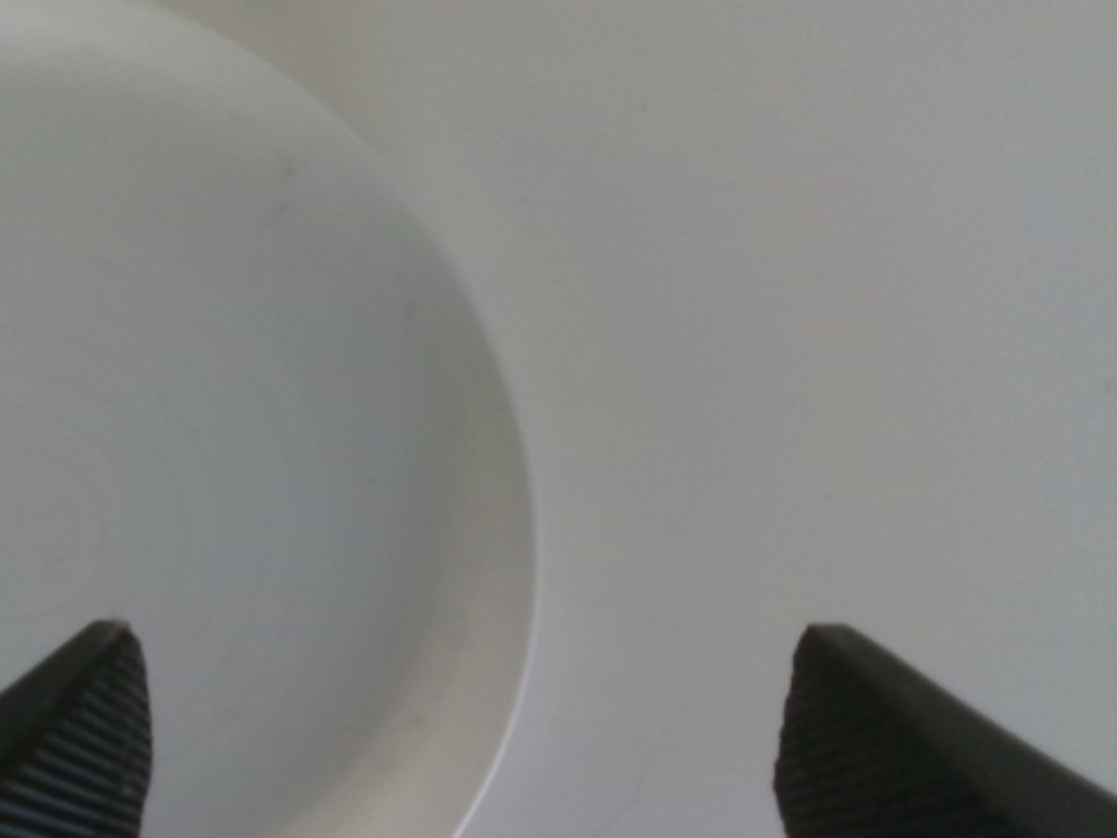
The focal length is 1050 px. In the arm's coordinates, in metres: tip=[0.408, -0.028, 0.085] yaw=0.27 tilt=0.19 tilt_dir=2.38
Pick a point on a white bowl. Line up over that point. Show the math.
White bowl: pixel (80, 371)
Where the gripper would land: (485, 532)
Error right in the picture ≈ -0.073 m
Error up in the picture ≈ 0.025 m
Picture right, in the arm's axes = (cos(yaw), sin(yaw)) = (cos(0.27), sin(0.27)) = (0.964, 0.267)
Picture up, in the arm's axes = (-sin(yaw), cos(yaw)) = (-0.267, 0.964)
Move = error right × picture right + error up × picture up = -0.073 × (0.964, 0.267) + 0.025 × (-0.267, 0.964) = (-0.077, 0.005) m
New position = tip + move = (0.408, -0.028) + (-0.077, 0.005) = (0.331, -0.023) m
Length of the move = √((-0.077)² + 0.005²) = 0.077 m
Lined up to begin with (within 0.02 m)? 0.077 ≥ 0.02, so no
